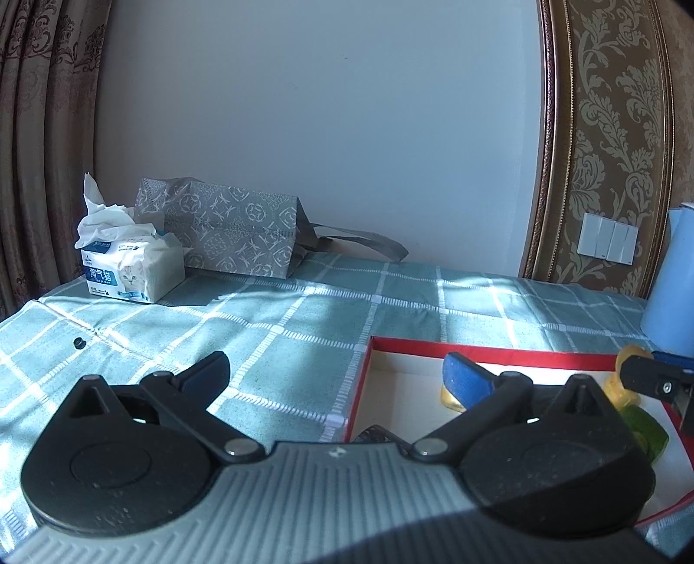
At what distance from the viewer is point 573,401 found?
0.07 meters

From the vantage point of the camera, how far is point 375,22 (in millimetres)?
551

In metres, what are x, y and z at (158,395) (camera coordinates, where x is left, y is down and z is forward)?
(0.050, 0.034, 0.077)

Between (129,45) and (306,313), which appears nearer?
(306,313)

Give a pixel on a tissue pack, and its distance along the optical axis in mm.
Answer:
(130,269), 345 mm

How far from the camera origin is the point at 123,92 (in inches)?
28.58

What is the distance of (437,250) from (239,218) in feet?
1.43

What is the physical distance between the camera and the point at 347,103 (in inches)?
24.87

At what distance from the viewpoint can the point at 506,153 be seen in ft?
1.90

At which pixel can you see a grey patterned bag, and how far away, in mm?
(234, 234), 458 mm

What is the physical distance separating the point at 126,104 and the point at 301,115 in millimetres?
602

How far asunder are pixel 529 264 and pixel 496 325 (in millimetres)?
284

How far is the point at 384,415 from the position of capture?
23.1 cm

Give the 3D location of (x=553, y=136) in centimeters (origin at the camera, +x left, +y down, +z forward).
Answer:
(-41.9, -26.7, 47.7)

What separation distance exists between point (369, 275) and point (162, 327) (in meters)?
0.31

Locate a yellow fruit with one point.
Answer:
[451, 397]

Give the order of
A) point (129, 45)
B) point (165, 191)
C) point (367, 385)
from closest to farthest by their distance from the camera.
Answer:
point (367, 385) → point (165, 191) → point (129, 45)

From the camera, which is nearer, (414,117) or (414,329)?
(414,329)

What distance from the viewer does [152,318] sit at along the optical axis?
1.106ft

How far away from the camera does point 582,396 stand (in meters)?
0.07
